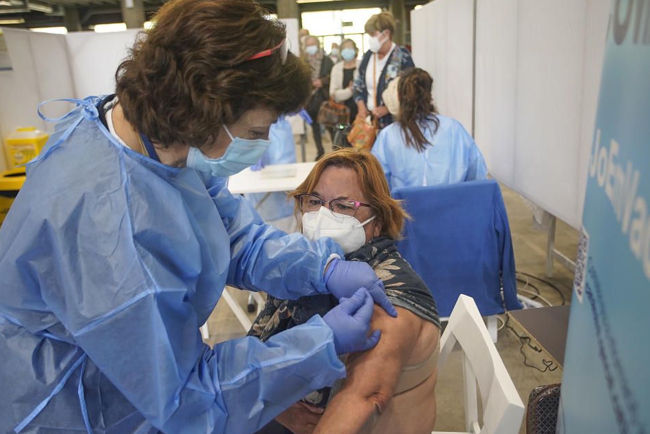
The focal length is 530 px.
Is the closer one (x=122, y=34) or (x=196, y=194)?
(x=196, y=194)

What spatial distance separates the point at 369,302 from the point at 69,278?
1.84 ft

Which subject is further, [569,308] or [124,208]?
[569,308]

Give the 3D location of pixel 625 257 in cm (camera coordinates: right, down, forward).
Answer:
(39, 5, 68)

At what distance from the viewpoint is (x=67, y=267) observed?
85 cm

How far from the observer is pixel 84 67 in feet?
17.6

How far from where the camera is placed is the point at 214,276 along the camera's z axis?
3.48ft

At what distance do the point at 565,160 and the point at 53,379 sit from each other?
2261mm

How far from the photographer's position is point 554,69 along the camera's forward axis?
97.5 inches

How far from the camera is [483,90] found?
147 inches

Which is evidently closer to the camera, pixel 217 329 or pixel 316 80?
pixel 217 329

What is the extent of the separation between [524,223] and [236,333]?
2.73 metres

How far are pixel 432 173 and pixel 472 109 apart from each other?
1393mm

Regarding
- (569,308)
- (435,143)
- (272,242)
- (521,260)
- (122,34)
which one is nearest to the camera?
(272,242)

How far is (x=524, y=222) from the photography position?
4.49 metres

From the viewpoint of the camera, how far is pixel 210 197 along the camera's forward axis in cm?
115

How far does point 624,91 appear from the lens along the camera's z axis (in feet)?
2.23

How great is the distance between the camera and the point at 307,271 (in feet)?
4.17

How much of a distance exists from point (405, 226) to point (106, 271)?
170 cm

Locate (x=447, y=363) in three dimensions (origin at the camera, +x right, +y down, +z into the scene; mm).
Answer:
(595, 710, 2558)

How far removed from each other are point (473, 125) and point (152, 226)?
3.55 meters

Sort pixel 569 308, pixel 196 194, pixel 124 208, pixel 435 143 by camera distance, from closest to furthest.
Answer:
pixel 124 208 → pixel 196 194 → pixel 569 308 → pixel 435 143

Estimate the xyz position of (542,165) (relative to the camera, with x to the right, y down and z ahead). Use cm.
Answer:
(113, -27, 272)
